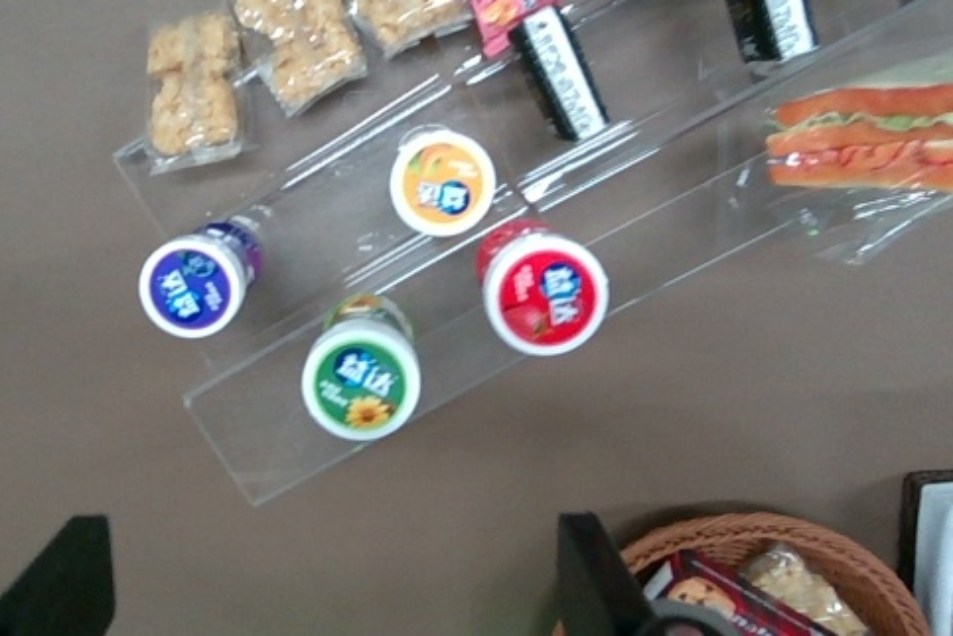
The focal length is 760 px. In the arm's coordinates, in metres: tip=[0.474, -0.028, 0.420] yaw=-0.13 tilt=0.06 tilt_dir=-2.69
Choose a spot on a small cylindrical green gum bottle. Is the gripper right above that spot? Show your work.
Small cylindrical green gum bottle: pixel (364, 376)
Going straight down, the gripper lands at: (408, 239)
Error right in the picture ≈ -0.014 m
Error up in the picture ≈ -0.033 m
Picture right, in the arm's axes = (cos(yaw), sin(yaw)) = (cos(-0.13), sin(-0.13)) = (0.992, -0.130)
Picture up, in the arm's axes = (-sin(yaw), cos(yaw)) = (0.130, 0.992)
Move = error right × picture right + error up × picture up = -0.014 × (0.992, -0.130) + (-0.033) × (0.130, 0.992) = (-0.018, -0.031) m
Goal = tip + move = (0.474, -0.028) + (-0.018, -0.031) = (0.456, -0.059) m
Distance to move = √((-0.018)² + (-0.031)²) = 0.036 m
Lined up (within 0.02 m)? 0.036 ≥ 0.02, so no
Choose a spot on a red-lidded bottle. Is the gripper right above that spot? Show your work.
Red-lidded bottle: pixel (545, 293)
Going straight down, the gripper lands at: (408, 239)
Error right in the picture ≈ 0.069 m
Error up in the picture ≈ 0.005 m (measured parallel to the ground, though from here the point appears below the landing spot)
Picture right, in the arm's axes = (cos(yaw), sin(yaw)) = (cos(-0.13), sin(-0.13)) = (0.992, -0.130)
Picture up, in the arm's axes = (-sin(yaw), cos(yaw)) = (0.130, 0.992)
Move = error right × picture right + error up × picture up = 0.069 × (0.992, -0.130) + 0.005 × (0.130, 0.992) = (0.069, -0.004) m
Goal = tip + move = (0.474, -0.028) + (0.069, -0.004) = (0.543, -0.032) m
Distance to move = √(0.069² + (-0.004)²) = 0.069 m
Lined up (within 0.02 m)? 0.069 ≥ 0.02, so no
